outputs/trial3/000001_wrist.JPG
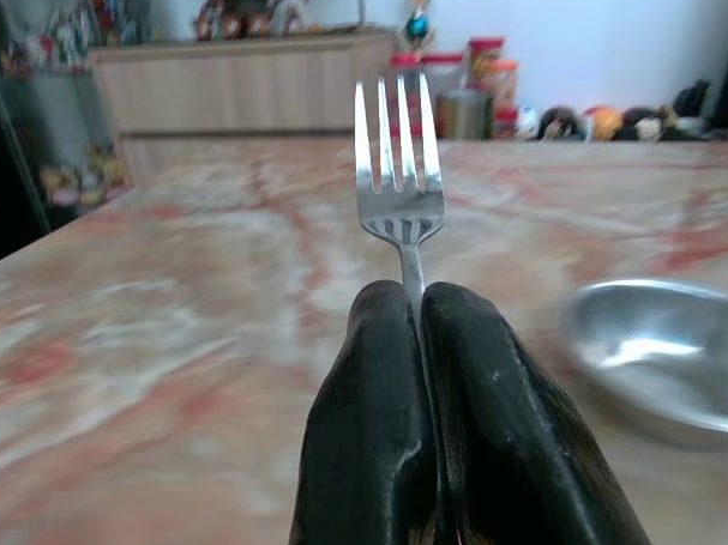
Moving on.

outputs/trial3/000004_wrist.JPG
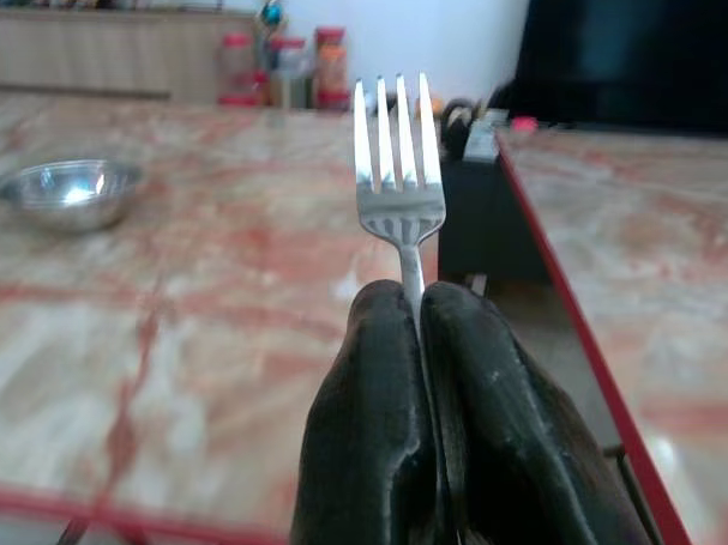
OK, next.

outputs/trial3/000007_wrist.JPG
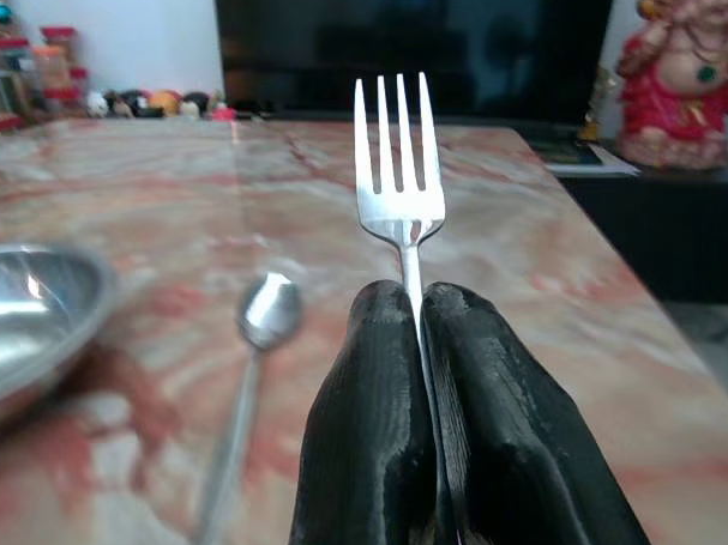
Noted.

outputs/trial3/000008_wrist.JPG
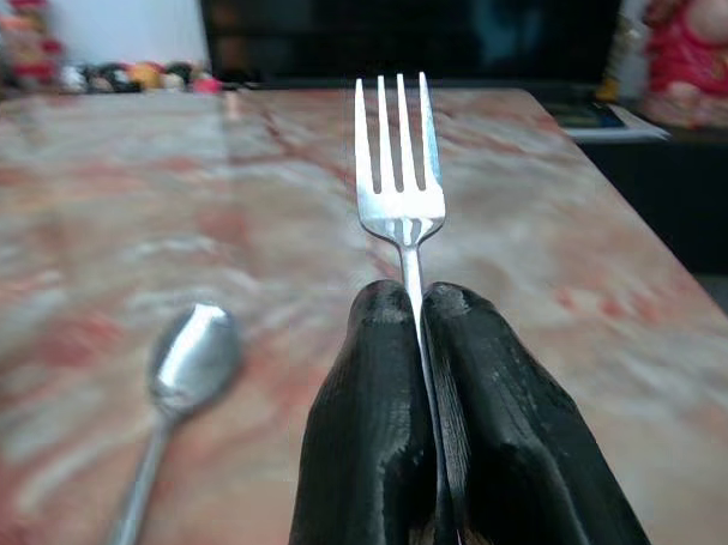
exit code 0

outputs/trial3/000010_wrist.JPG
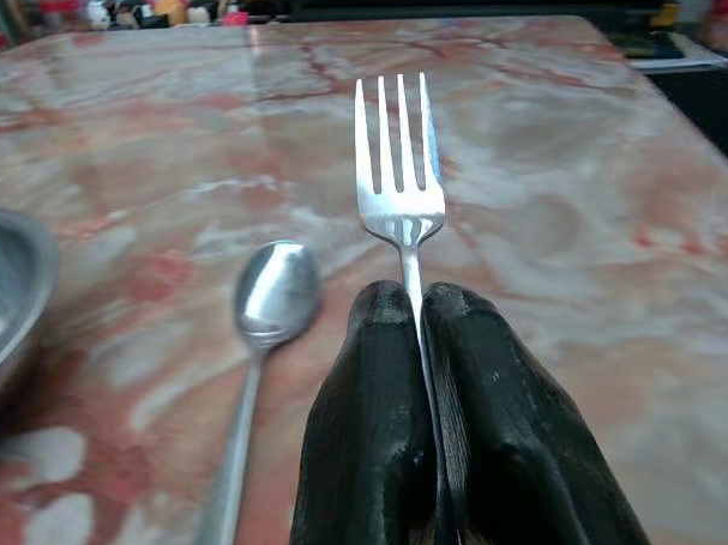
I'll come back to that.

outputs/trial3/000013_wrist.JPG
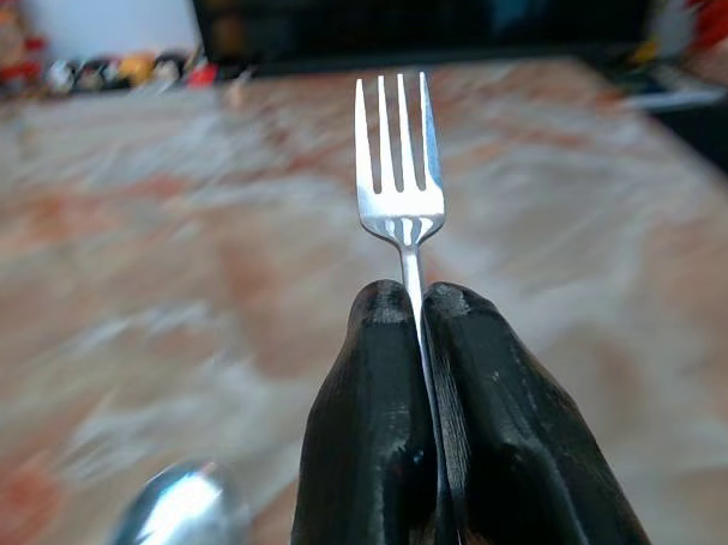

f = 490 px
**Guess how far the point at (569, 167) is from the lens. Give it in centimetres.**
35.9 centimeters

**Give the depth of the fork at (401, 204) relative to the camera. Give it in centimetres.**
12.8 centimeters

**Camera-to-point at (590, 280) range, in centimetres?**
24.5 centimeters

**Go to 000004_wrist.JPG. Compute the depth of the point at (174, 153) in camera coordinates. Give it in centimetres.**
67.9 centimeters

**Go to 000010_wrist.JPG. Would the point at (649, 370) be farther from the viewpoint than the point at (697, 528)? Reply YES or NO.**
YES

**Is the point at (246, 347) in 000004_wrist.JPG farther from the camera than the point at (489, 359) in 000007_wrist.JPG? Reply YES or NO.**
YES

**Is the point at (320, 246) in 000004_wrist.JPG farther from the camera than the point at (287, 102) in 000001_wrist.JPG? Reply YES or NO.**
NO

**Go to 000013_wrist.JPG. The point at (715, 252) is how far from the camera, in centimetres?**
25.6 centimeters

